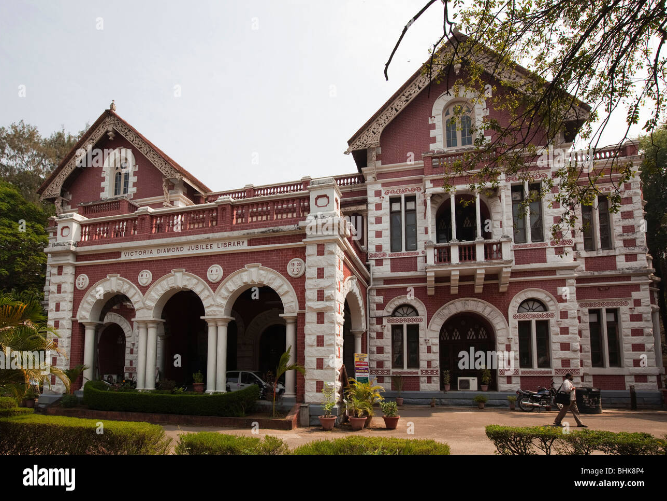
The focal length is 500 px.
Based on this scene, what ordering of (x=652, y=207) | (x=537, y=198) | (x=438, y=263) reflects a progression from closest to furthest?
(x=537, y=198), (x=438, y=263), (x=652, y=207)

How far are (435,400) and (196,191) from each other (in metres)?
14.5

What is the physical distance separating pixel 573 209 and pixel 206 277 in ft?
34.0

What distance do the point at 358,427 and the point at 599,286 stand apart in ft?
42.0

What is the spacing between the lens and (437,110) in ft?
71.2

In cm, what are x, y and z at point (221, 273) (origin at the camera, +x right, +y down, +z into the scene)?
(-340, 68, 1517)

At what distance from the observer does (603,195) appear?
67.2 feet

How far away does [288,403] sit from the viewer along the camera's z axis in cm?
1384

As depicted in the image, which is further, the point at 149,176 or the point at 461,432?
the point at 149,176

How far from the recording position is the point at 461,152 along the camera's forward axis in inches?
789

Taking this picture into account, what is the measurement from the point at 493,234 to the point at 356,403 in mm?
10053

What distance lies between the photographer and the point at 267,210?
15.3 metres

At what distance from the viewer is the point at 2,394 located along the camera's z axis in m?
13.6

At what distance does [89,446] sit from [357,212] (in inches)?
602

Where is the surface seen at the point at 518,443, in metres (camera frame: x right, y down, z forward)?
(2.96, 3.09, 8.02)

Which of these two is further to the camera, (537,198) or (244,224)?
(244,224)

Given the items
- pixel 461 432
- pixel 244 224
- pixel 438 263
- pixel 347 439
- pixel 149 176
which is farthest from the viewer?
pixel 149 176

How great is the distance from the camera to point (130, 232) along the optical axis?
16.8 metres

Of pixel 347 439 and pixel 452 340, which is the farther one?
pixel 452 340

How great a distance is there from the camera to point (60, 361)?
16406 millimetres

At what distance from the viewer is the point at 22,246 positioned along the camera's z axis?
29.4 meters

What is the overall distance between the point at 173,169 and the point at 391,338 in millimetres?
12310

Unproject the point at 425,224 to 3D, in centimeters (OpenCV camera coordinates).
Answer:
(381, -106, 2059)
